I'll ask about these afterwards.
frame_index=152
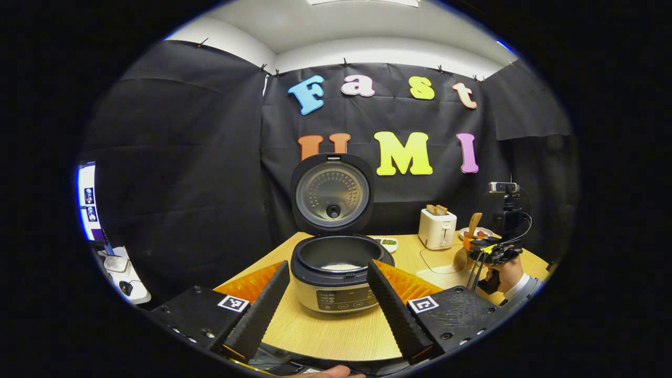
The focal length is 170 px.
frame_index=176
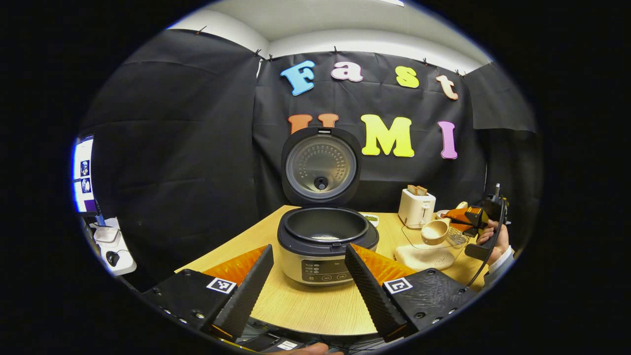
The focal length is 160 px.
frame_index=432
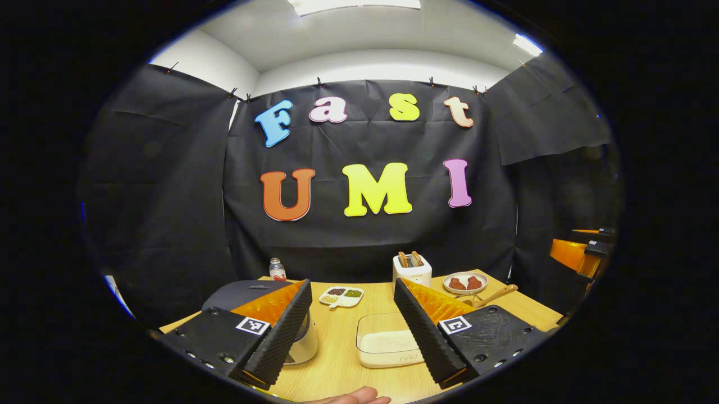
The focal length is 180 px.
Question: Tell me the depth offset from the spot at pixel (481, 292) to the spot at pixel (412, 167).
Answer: 403 mm

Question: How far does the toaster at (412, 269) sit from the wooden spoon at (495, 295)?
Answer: 298 mm

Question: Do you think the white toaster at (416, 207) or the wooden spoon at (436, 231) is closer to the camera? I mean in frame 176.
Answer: the wooden spoon

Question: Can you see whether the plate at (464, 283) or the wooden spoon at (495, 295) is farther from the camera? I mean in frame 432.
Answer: the plate

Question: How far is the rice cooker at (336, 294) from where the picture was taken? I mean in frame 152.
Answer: 233 mm

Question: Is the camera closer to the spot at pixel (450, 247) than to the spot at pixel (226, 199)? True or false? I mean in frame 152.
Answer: true

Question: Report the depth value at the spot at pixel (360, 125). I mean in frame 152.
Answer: 910 mm

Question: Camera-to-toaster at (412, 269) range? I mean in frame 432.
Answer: 534 mm

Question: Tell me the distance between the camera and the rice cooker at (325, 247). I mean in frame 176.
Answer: 246 mm

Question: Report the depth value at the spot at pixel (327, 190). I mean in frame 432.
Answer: 879 mm

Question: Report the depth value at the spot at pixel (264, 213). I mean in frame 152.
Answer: 945 mm

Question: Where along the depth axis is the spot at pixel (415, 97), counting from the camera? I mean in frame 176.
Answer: 762 mm

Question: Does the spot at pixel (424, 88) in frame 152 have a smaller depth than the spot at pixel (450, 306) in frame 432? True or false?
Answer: false

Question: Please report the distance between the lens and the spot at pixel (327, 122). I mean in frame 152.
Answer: 929 mm

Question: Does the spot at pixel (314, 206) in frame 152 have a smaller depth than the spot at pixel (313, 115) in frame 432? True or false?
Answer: true

